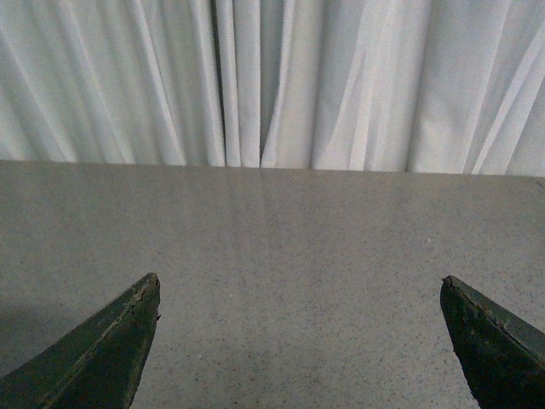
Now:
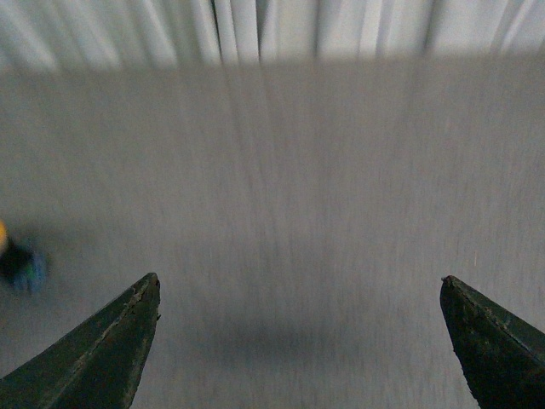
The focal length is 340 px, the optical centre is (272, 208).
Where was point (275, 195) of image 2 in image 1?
[267, 295]
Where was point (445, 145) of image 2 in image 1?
[429, 256]
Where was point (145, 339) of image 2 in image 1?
on the gripper
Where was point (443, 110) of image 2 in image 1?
[425, 224]
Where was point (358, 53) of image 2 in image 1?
[348, 170]
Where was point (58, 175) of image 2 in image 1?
[57, 262]
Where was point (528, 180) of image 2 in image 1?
[509, 294]
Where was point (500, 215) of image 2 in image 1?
hidden
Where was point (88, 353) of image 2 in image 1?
on the gripper
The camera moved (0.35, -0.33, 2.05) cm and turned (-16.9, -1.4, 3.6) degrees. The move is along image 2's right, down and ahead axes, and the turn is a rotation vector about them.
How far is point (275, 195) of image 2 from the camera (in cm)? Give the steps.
Match in image 1: (267, 295)
Lens distortion: small
Without the rotation = (267, 295) rotated by (16.9, 1.4, -3.6) degrees = (278, 193)
Disparity in x = 278 - 275 = 3 px, too small to triangulate
Estimated depth ≈ 37.2 cm
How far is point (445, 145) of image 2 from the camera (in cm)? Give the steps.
Match in image 1: (429, 256)
Lens distortion: small
Without the rotation = (429, 256) rotated by (16.9, 1.4, -3.6) degrees = (440, 145)
Disparity in x = 440 - 445 = -5 px, too small to triangulate
Estimated depth ≈ 40.2 cm
